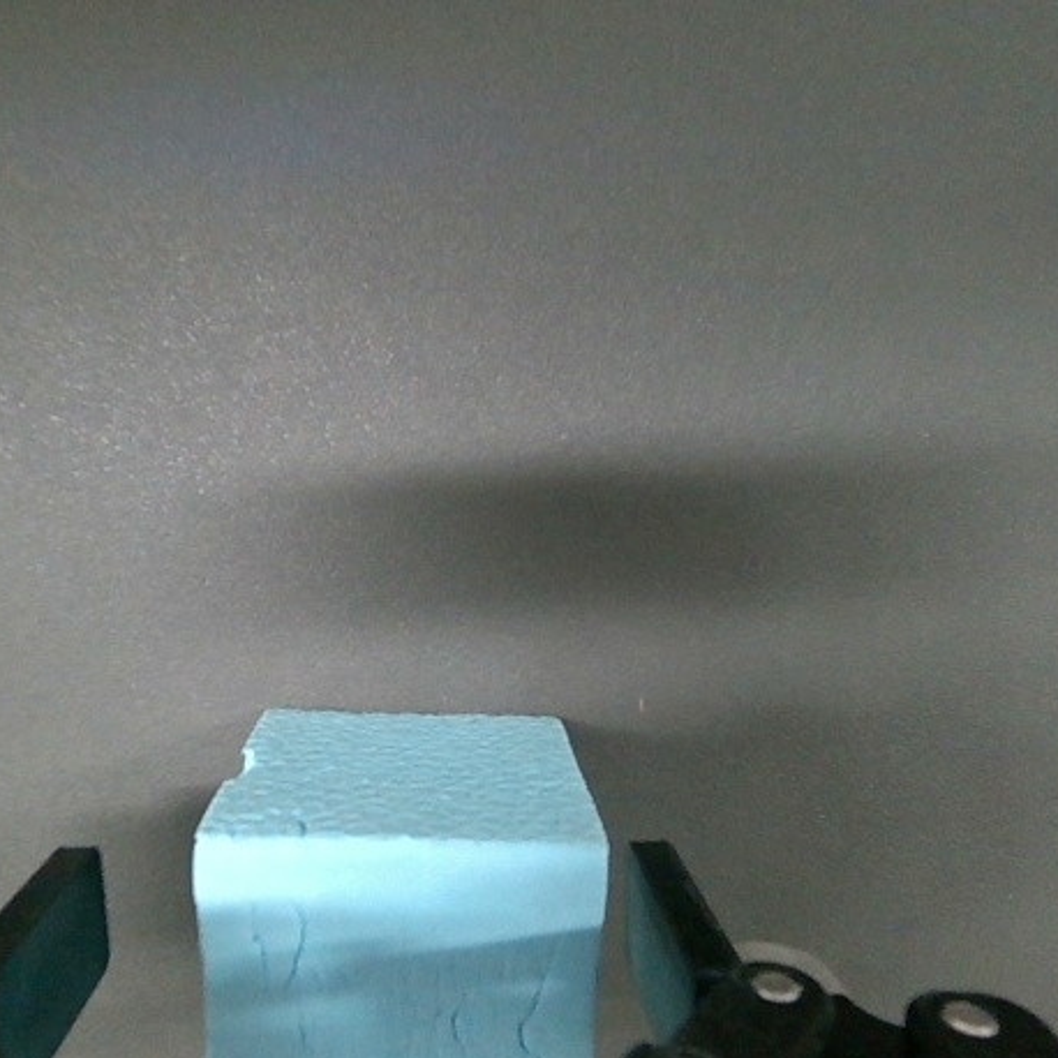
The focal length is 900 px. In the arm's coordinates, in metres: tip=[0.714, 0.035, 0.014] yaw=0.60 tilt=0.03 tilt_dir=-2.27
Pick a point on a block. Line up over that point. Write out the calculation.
Block: pixel (400, 872)
Going straight down, the gripper lands at: (369, 902)
Error right in the picture ≈ 0.008 m
Error up in the picture ≈ 0.025 m
Picture right, in the arm's axes = (cos(yaw), sin(yaw)) = (cos(0.60), sin(0.60)) = (0.825, 0.565)
Picture up, in the arm's axes = (-sin(yaw), cos(yaw)) = (-0.565, 0.825)
Move = error right · picture right + error up · picture up = 0.008 · (0.825, 0.565) + 0.025 · (-0.565, 0.825) = (-0.008, 0.025) m
Goal = tip + move = (0.714, 0.035) + (-0.008, 0.025) = (0.706, 0.060) m
Length of the move = √((-0.008)² + 0.025²) = 0.026 m
Already lined up (within 0.02 m)? 0.026 ≥ 0.02, so no
